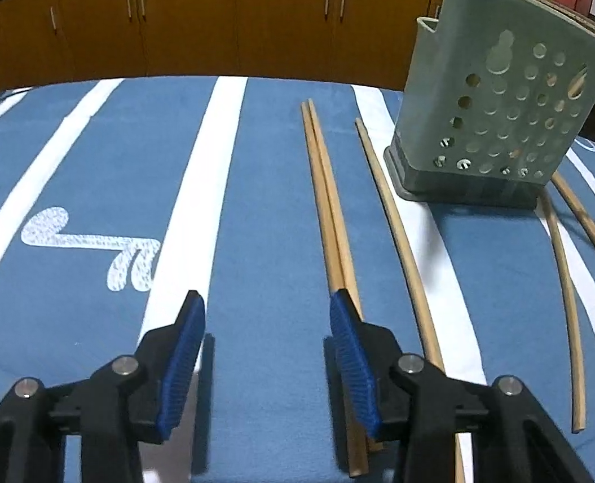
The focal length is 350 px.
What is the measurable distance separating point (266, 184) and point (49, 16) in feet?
5.08

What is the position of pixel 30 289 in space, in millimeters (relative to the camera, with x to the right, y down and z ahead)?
(-141, 29, 144)

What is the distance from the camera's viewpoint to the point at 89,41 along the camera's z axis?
3.558 feet

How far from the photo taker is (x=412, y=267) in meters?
0.18

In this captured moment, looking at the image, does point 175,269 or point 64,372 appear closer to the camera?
point 64,372

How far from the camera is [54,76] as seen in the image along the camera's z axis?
1184 millimetres

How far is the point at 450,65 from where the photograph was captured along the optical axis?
0.15 meters

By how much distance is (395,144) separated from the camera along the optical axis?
23.5 centimetres

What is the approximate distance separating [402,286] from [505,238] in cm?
9.5

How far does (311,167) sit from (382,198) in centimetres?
5.2

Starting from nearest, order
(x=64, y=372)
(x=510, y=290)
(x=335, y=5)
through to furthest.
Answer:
1. (x=64, y=372)
2. (x=510, y=290)
3. (x=335, y=5)

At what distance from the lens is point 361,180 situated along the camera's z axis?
22.9cm

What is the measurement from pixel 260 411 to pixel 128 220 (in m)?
0.13

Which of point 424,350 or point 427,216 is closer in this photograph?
point 424,350

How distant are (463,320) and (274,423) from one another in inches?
4.22

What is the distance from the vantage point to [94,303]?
0.483 ft

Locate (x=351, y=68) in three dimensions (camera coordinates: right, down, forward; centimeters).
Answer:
(23.3, -70.6, 129.1)

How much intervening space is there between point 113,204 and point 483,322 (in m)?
0.22

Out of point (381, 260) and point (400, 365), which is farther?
point (381, 260)

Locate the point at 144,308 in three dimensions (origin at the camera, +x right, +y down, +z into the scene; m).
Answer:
(-0.071, 0.033, 0.151)

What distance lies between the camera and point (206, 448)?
0.375 ft

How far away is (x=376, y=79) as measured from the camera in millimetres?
1332

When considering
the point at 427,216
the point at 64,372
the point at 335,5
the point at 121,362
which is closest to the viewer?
the point at 121,362
